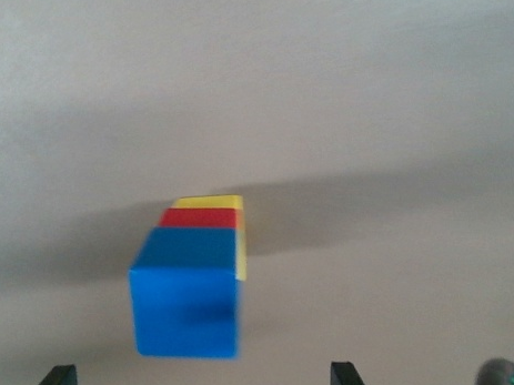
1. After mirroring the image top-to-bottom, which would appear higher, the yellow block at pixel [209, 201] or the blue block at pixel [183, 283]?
The blue block
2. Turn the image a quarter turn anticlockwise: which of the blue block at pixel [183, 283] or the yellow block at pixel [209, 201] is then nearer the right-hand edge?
The blue block
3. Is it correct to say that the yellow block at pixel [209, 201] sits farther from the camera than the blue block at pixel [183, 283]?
Yes
